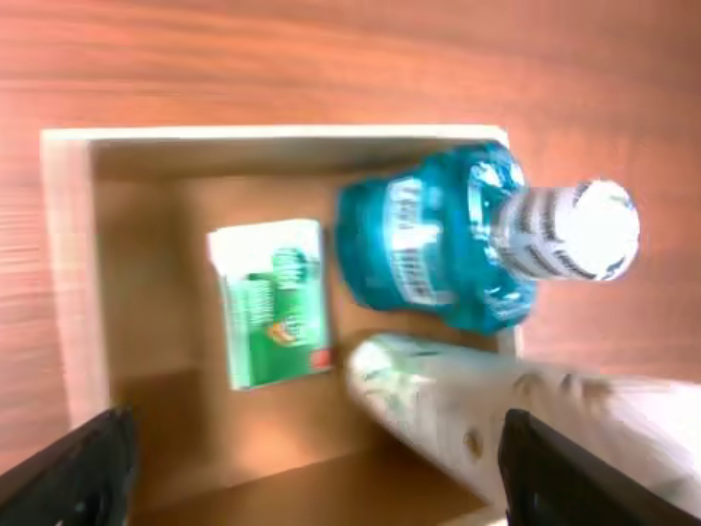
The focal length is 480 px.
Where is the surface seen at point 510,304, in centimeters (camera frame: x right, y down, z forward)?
(6.1, 1.6, 18.4)

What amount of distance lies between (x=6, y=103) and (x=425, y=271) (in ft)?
0.73

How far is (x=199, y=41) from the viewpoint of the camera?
266 millimetres

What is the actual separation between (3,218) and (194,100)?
0.386 ft

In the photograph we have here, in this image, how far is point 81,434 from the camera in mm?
76

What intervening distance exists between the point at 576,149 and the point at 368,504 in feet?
1.01

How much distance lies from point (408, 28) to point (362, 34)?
3.5 cm

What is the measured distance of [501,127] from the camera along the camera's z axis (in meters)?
0.35

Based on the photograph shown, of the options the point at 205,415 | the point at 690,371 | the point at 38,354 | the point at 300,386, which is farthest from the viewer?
the point at 690,371

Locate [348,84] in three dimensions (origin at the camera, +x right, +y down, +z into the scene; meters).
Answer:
(-0.002, -0.115, 0.304)

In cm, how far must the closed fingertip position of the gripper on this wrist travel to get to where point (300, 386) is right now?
20.1

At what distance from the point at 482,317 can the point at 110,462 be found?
145 millimetres

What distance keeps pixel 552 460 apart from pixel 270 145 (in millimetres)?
160

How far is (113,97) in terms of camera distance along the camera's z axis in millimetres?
248

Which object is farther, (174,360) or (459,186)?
(174,360)

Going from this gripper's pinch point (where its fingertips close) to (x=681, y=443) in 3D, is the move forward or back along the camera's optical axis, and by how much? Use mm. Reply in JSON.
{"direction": "forward", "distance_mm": 28}

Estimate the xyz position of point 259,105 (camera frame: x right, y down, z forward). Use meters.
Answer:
(-0.055, -0.094, 0.281)

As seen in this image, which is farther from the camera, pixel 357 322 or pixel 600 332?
pixel 600 332

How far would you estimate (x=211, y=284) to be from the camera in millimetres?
267

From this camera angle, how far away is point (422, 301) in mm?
223

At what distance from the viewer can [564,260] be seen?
14.7 cm

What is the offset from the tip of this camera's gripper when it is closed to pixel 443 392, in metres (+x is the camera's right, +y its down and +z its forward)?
(0.046, 0.020, 0.107)

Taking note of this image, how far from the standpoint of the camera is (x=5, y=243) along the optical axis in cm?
22.7

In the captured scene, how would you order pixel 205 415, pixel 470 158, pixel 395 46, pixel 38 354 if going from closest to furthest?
pixel 470 158 → pixel 38 354 → pixel 205 415 → pixel 395 46

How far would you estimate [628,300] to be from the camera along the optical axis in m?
0.41

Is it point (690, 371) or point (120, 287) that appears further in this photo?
point (690, 371)

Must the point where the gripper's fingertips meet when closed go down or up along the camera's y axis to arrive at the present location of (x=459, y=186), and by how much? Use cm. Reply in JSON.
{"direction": "up", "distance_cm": 6.4}
